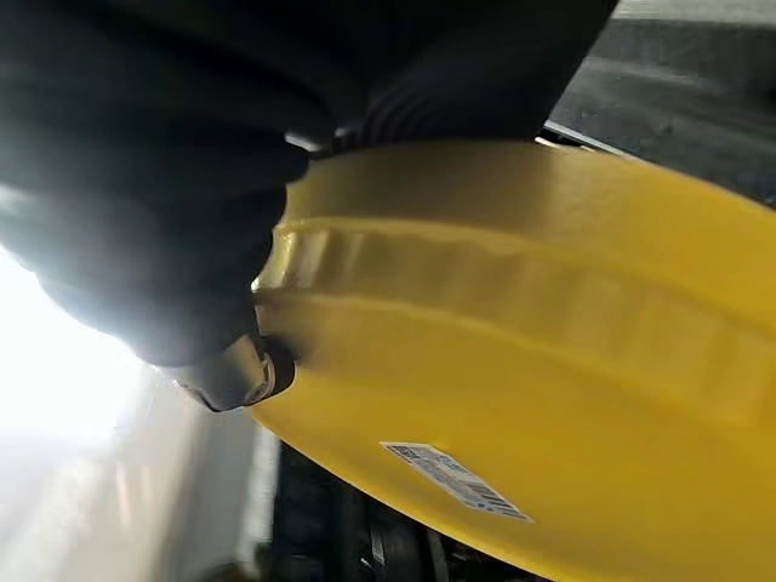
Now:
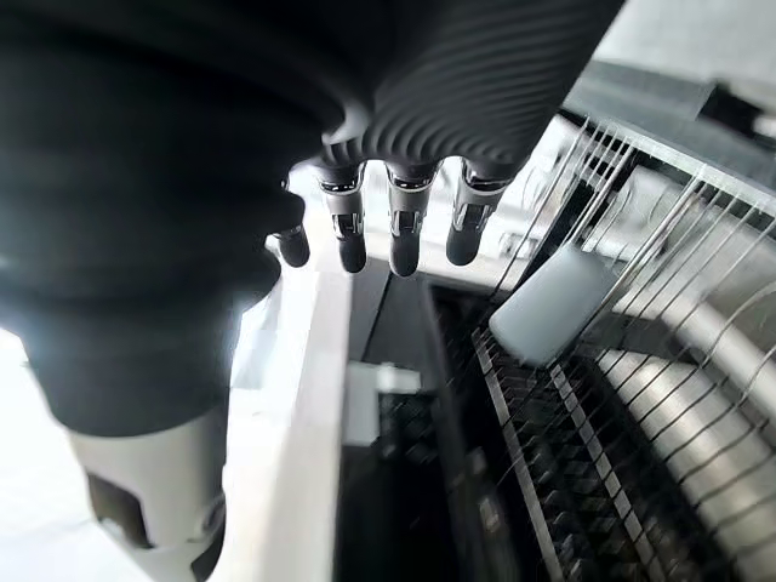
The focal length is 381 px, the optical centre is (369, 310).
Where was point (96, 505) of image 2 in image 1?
moved
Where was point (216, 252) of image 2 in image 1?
on the gripper
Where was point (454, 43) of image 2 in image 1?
moved
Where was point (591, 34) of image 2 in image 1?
on the gripper
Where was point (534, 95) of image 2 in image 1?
on the gripper
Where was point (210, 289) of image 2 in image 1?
on the gripper
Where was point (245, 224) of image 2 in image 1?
on the gripper
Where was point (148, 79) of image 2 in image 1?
on the gripper
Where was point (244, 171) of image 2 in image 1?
on the gripper
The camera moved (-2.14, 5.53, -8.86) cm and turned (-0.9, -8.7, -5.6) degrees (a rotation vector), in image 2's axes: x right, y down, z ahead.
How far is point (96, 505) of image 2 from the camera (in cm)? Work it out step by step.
Same point in image 1: it moved, so can't triangulate
Depth ≈ 7.2 cm
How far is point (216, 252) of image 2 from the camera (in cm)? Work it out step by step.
Same point in image 1: it moves with the camera, so can't triangulate
Depth ≈ 5.7 cm
